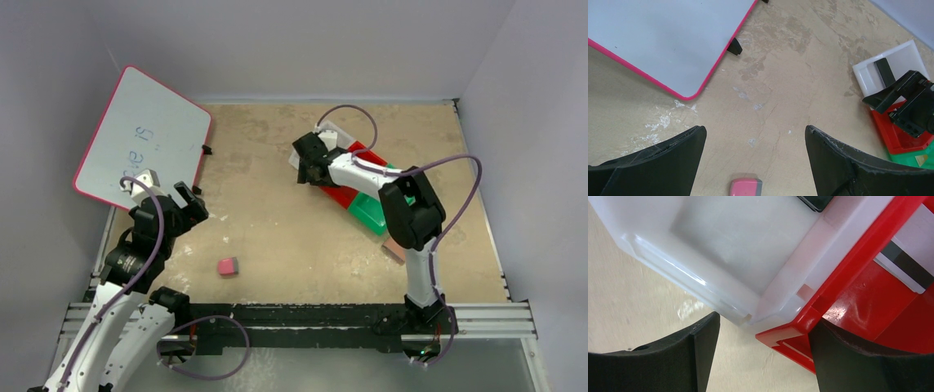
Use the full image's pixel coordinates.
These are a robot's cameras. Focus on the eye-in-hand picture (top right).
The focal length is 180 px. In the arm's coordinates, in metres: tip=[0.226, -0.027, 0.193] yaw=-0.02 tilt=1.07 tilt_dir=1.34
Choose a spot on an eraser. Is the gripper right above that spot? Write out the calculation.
Eraser: at (745, 187)
Spot straight below the gripper: (722, 133)
Error right in the picture ≈ 0.042 m
Error up in the picture ≈ -0.092 m
Picture right, in the arm's axes = (cos(yaw), sin(yaw)) = (cos(-0.02), sin(-0.02)) = (1.000, -0.020)
Picture up, in the arm's axes = (-sin(yaw), cos(yaw)) = (0.020, 1.000)
Move = error right · picture right + error up · picture up = 0.042 · (1.000, -0.020) + (-0.092) · (0.020, 1.000) = (0.040, -0.093) m
New position = tip + move = (0.226, -0.027) + (0.040, -0.093) = (0.266, -0.120) m
Distance to move = √(0.040² + (-0.093)²) = 0.101 m
Lined up (within 0.02 m)? 0.101 ≥ 0.02, so no
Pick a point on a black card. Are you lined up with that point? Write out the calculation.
Black card: at (884, 73)
Spot straight below the gripper: (722, 133)
Error right in the picture ≈ 0.391 m
Error up in the picture ≈ 0.151 m
Picture right, in the arm's axes = (cos(yaw), sin(yaw)) = (cos(-0.02), sin(-0.02)) = (1.000, -0.020)
Picture up, in the arm's axes = (-sin(yaw), cos(yaw)) = (0.020, 1.000)
Move = error right · picture right + error up · picture up = 0.391 · (1.000, -0.020) + 0.151 · (0.020, 1.000) = (0.394, 0.143) m
New position = tip + move = (0.226, -0.027) + (0.394, 0.143) = (0.620, 0.116) m
Distance to move = √(0.394² + 0.143²) = 0.419 m
Lined up (within 0.02 m)? 0.419 ≥ 0.02, so no
